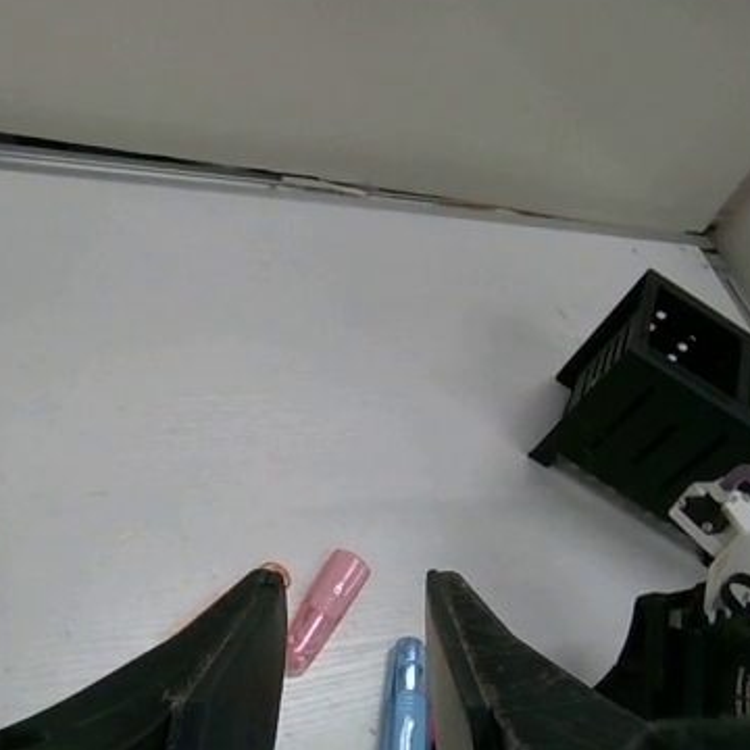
Input: How far do I need to slide sideways to line up with the pink cap?
Output: 0.018 metres to the left
Input: tcp to the pink cap along the approach axis, how far
Output: 0.196 metres
